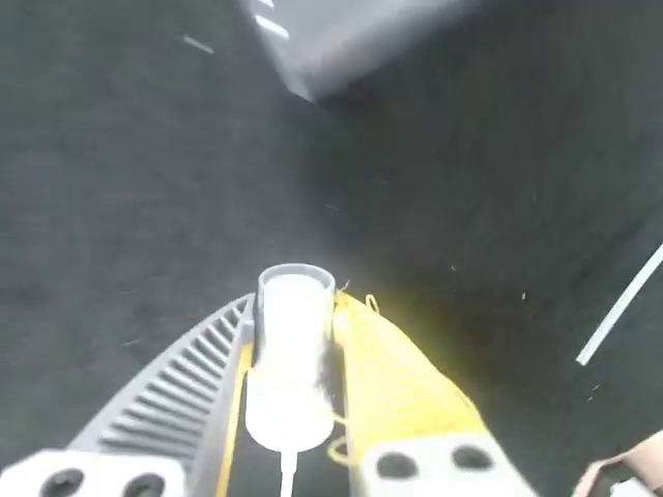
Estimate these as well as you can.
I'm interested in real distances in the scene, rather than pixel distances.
(1) distance the spot at (371, 93) and the spot at (439, 56)
Solution: 0.03 m
(2) distance the spot at (453, 296) and the spot at (319, 476)
Solution: 0.10 m
(3) distance the spot at (386, 124) and the spot at (431, 166)
Solution: 0.02 m
